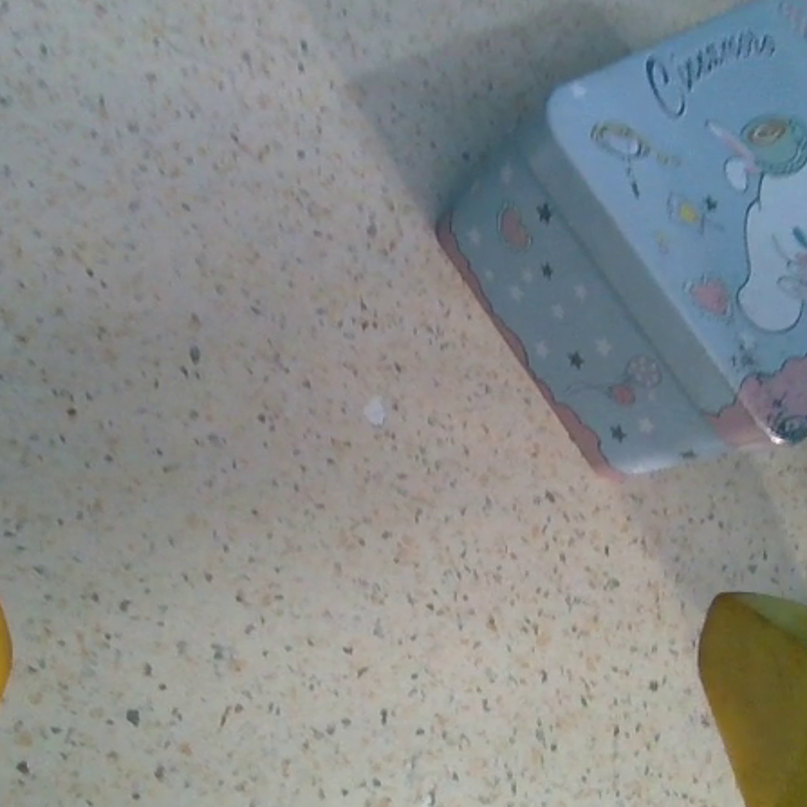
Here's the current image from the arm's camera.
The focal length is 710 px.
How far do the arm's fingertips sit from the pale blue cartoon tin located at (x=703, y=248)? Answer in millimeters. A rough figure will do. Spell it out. one hundred eighty millimetres
